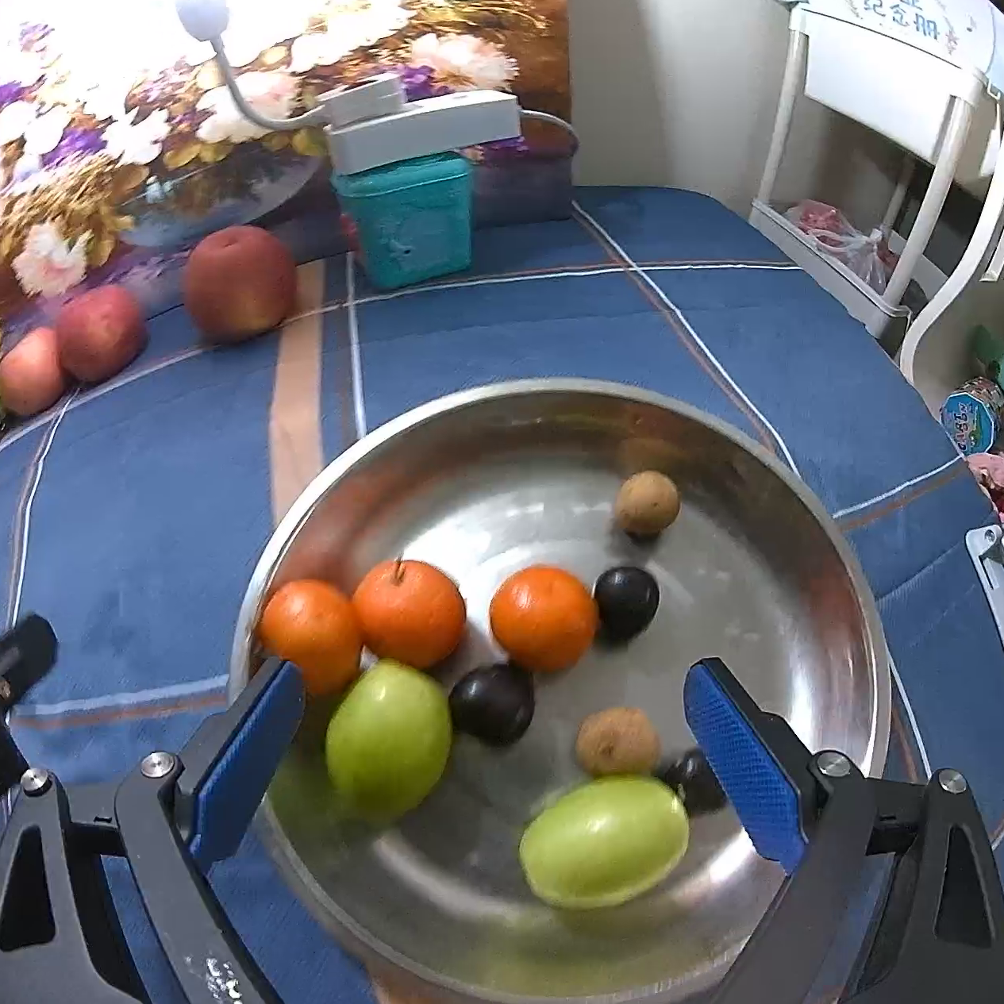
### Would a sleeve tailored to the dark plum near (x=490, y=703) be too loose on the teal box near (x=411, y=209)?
no

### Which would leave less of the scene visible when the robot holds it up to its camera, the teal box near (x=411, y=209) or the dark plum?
the teal box

